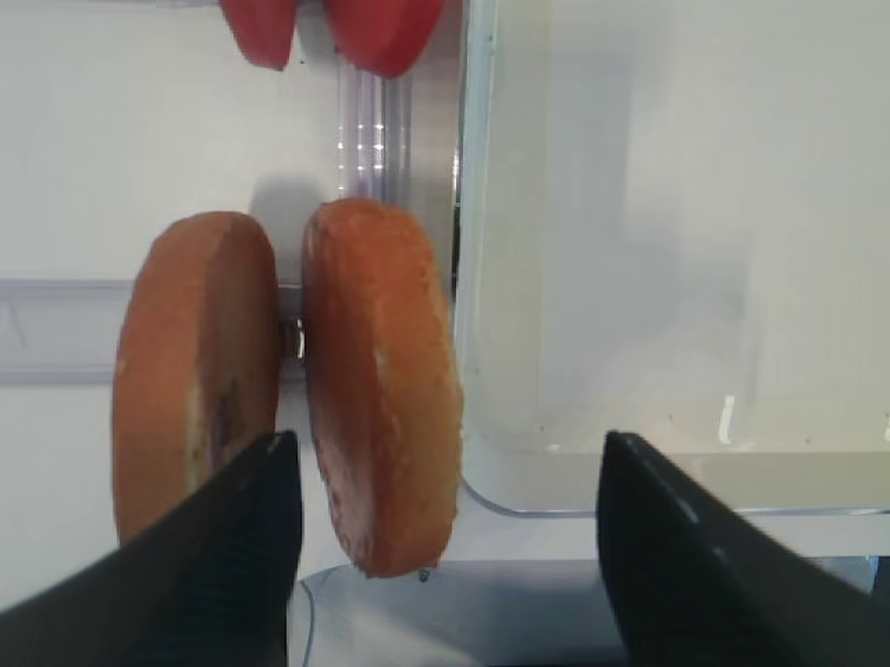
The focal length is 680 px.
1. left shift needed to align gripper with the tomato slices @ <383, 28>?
Yes
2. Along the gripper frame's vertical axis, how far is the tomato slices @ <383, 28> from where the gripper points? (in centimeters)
Shift 7 cm up.
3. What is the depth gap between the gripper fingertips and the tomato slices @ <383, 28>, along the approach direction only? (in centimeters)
Estimated 5 cm.
